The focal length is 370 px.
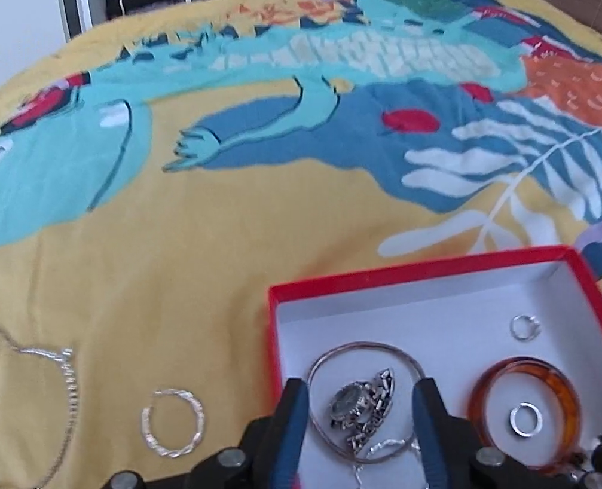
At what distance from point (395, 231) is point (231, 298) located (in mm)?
119

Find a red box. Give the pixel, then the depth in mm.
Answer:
[427, 269], 201 mm

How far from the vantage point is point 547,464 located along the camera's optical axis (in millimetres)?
142

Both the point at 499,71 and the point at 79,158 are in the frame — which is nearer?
the point at 79,158

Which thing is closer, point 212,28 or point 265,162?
point 265,162

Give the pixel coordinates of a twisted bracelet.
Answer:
[173, 422]

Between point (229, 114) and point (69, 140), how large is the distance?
0.722 ft

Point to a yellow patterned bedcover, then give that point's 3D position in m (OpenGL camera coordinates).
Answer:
[186,249], at (-0.081, -0.002, -0.253)

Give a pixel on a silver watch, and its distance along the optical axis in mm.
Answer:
(360, 407), 176 mm

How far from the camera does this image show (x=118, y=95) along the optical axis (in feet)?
1.49

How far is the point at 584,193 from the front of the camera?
11.04 inches

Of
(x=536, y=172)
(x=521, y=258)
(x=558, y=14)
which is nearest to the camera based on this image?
(x=521, y=258)

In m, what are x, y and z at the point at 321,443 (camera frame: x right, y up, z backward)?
(0.008, -0.101, -0.168)

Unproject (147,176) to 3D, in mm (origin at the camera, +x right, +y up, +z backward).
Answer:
(-143, 65, -315)

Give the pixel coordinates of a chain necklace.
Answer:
(19, 416)

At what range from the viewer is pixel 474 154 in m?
0.31

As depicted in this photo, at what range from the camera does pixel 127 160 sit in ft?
1.11

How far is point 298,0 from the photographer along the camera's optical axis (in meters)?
0.78

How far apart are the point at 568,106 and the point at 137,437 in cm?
60.1

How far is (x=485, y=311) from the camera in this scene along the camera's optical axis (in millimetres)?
212

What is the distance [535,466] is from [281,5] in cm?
95.8

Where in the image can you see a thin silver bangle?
[369,345]

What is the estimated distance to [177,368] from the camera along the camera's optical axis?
198 mm
